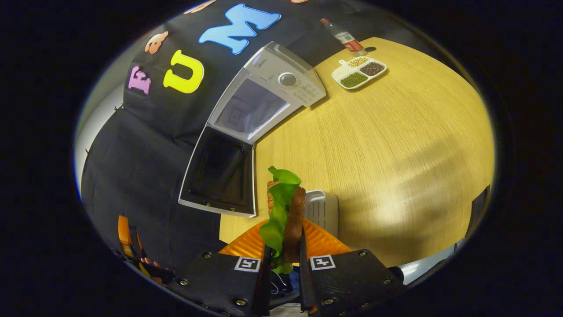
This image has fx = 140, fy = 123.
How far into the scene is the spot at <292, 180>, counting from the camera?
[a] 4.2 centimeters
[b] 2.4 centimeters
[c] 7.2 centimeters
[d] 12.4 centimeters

d

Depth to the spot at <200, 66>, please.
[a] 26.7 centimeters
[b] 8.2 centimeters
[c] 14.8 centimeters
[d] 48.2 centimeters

d

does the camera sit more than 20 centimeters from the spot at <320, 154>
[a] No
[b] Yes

b

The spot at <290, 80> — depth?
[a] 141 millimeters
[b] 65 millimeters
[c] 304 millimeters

c

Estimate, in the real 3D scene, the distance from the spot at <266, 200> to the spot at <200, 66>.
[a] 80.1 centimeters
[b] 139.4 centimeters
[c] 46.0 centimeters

a

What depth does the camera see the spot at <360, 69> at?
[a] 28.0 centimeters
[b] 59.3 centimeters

a

